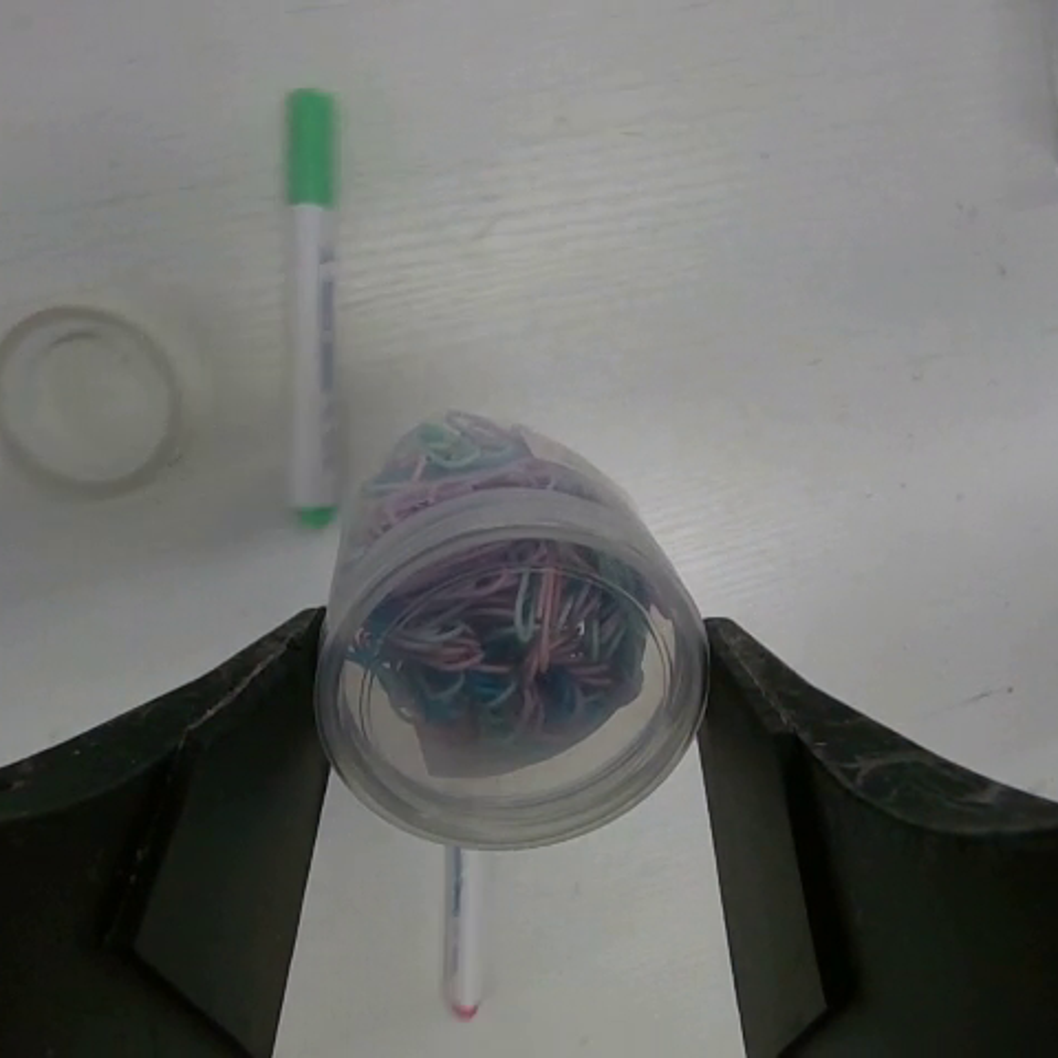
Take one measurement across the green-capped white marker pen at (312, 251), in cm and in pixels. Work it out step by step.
Physical size ≈ 12.4 cm
Endpoints: (312, 89), (312, 525)
Size in pixels = 525 - 89 = 436 px
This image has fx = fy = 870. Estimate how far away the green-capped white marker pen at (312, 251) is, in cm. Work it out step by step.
Distance from the camera = focal length · physical size / size in pixels = 870 · 12.4 / 436 = 24.7 cm
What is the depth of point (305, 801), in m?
0.124
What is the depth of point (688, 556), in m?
0.297
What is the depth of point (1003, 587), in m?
0.327
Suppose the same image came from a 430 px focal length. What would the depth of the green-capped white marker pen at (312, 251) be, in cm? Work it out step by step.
Distance from the camera = focal length · physical size / size in pixels = 430 · 12.4 / 436 = 12.2 cm
